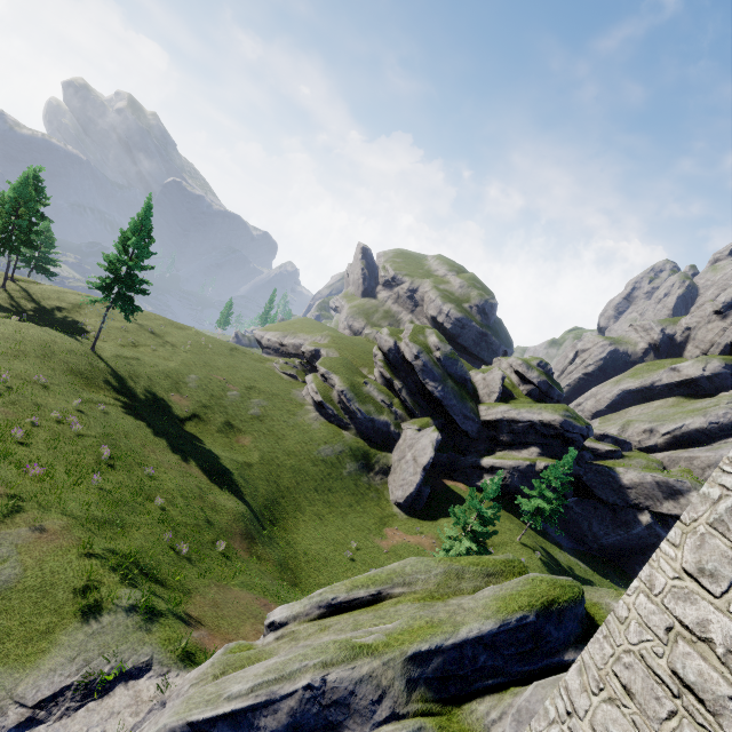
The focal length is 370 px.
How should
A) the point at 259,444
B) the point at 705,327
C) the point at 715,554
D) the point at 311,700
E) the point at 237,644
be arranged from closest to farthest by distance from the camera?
the point at 715,554 → the point at 311,700 → the point at 237,644 → the point at 259,444 → the point at 705,327

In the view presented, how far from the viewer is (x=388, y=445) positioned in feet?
153

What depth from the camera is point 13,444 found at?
62.9 feet

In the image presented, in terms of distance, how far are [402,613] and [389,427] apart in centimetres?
3769

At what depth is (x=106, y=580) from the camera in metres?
13.3

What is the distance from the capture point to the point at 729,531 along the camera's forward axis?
12.9 feet

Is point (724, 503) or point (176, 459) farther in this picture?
point (176, 459)

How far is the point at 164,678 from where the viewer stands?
11.1m

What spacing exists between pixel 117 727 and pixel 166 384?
31.4 meters

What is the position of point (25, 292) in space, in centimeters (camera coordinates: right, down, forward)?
(-3966, -860, 4266)

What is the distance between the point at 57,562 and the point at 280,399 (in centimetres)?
3318

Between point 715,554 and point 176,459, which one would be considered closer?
point 715,554

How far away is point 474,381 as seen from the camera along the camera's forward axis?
172 ft

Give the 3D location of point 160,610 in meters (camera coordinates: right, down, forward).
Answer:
(-7.45, 8.86, 13.27)

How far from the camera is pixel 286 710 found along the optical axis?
720cm

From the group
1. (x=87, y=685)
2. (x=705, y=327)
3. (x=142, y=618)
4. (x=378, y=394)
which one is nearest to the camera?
(x=87, y=685)

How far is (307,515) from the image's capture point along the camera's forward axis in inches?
1299

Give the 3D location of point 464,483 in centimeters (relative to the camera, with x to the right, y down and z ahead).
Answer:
(1218, 1443, 4506)

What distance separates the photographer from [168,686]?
1098 centimetres

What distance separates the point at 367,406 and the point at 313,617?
122ft

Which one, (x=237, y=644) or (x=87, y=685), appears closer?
(x=237, y=644)

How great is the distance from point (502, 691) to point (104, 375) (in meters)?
36.5

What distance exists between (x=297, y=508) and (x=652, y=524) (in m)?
37.5
